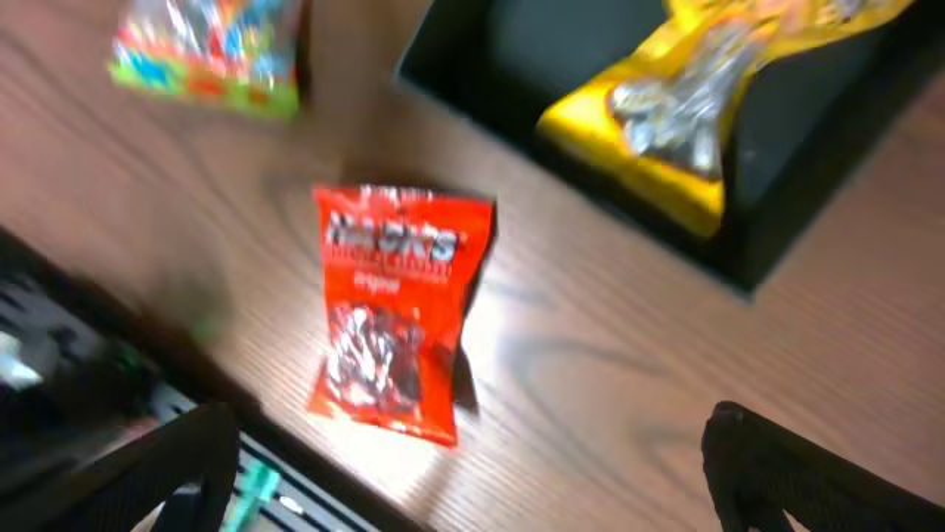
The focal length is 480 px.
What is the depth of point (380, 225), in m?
0.310
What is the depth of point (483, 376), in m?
0.327
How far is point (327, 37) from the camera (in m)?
0.313
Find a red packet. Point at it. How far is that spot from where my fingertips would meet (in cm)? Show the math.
Where the fingertips would meet: at (467, 439), depth ≈ 9.5 cm
Red packet: at (405, 235), depth ≈ 30.5 cm
Forward = object depth − fingertip depth = 30.5 − 9.5 = 21.0 cm
Right of the fingertips ≈ -4.0 cm
Down from the fingertips ≈ -5.3 cm
Distance = √(forward² + right² + down²) = √(21.0² + (-4.0)² + (-5.3)²) = 22.0 cm
